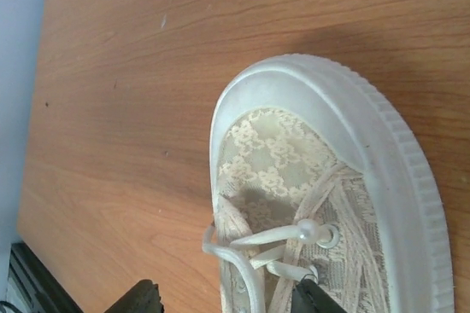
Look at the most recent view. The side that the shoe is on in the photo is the right.
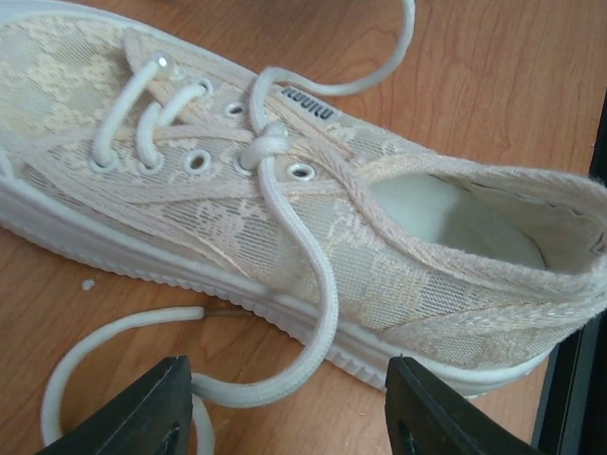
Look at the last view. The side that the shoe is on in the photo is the left.
